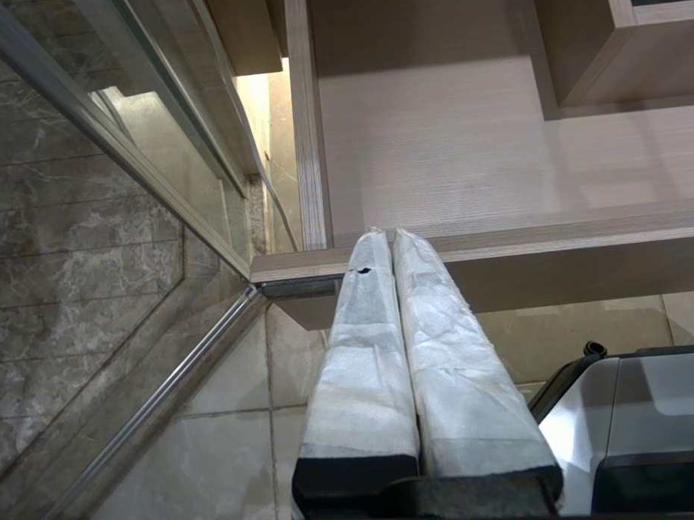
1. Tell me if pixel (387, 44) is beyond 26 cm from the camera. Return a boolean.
true
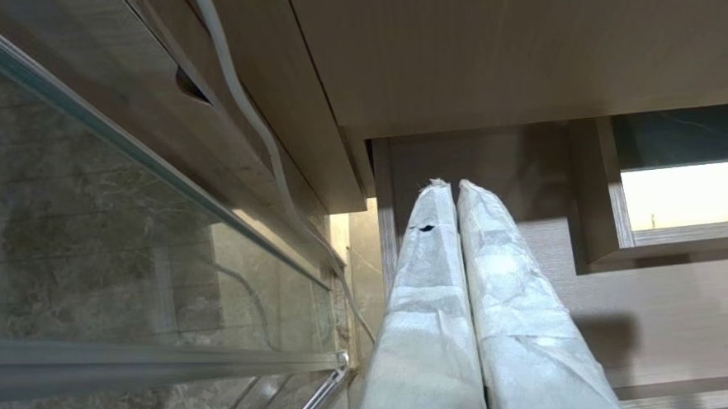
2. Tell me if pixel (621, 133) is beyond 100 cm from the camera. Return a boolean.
false
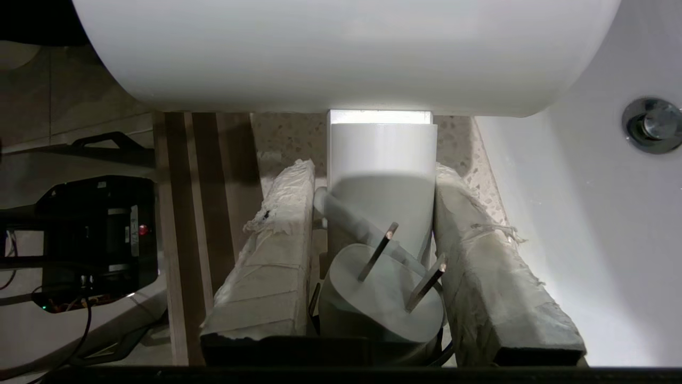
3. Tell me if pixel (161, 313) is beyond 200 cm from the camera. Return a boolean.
false
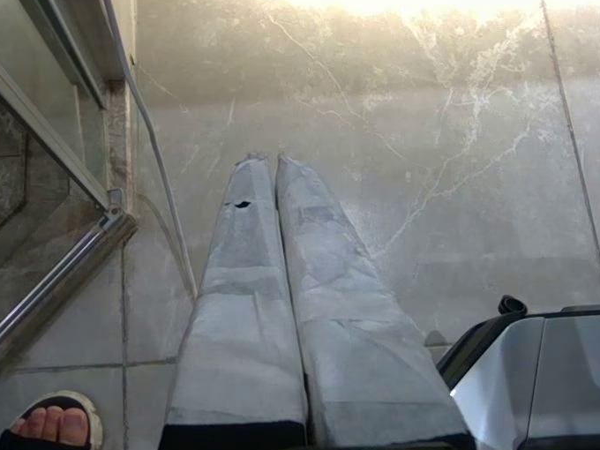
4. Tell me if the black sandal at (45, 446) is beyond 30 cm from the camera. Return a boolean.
true
